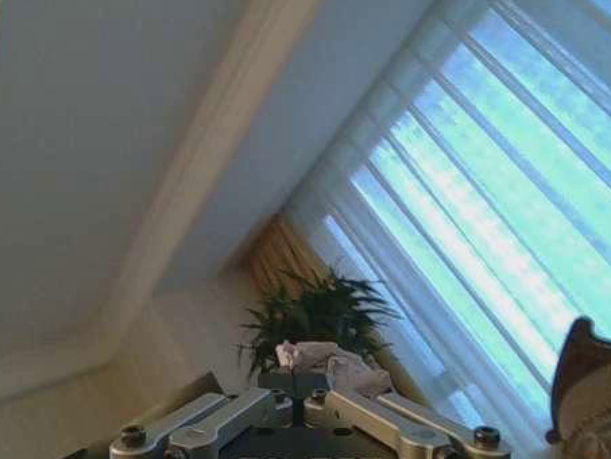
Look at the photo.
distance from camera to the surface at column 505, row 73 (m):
2.4
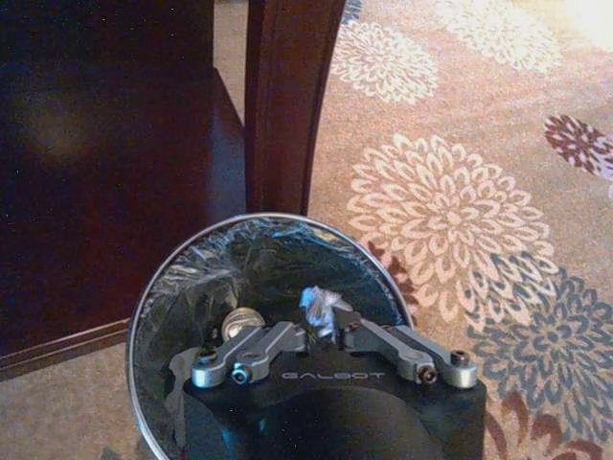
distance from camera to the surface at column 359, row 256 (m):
0.4
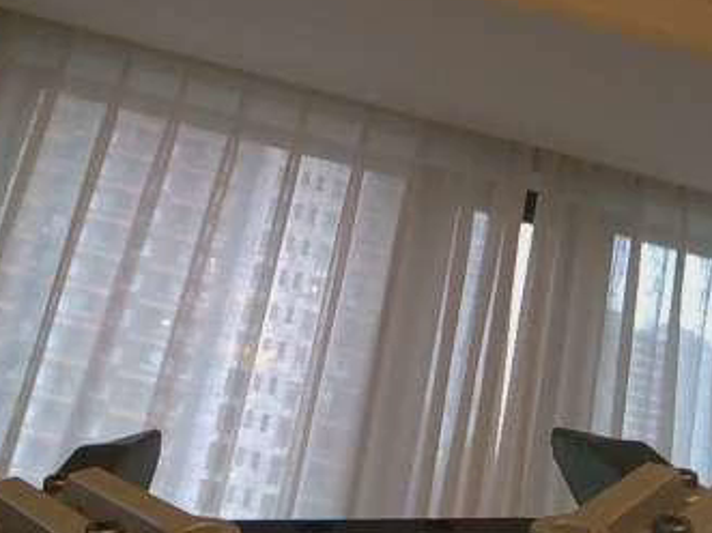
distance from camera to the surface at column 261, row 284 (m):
2.5
